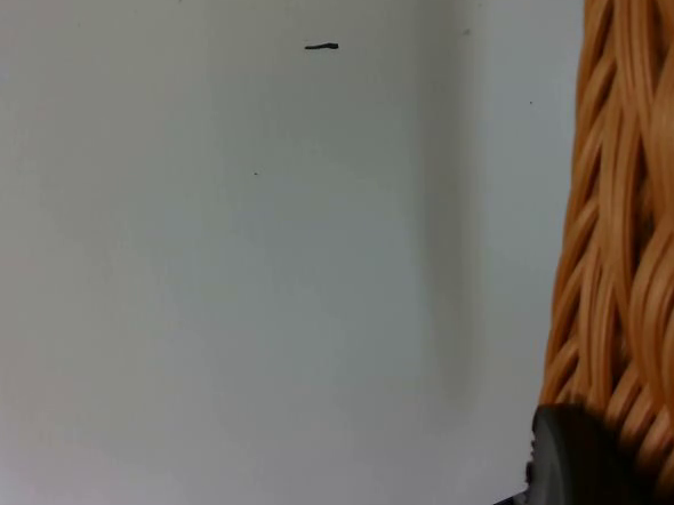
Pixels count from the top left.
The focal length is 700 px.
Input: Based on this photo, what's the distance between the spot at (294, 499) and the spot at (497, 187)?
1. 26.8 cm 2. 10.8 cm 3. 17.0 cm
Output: 3
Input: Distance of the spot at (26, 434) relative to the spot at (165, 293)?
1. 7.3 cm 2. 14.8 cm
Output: 1
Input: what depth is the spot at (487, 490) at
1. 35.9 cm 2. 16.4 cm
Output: 1
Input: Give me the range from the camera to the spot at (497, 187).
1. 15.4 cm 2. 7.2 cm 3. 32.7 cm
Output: 3
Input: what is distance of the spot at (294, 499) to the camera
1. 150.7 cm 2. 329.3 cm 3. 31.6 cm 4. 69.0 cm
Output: 3
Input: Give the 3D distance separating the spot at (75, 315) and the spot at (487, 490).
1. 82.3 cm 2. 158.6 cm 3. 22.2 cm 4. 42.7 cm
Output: 3
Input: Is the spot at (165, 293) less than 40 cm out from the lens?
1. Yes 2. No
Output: 1
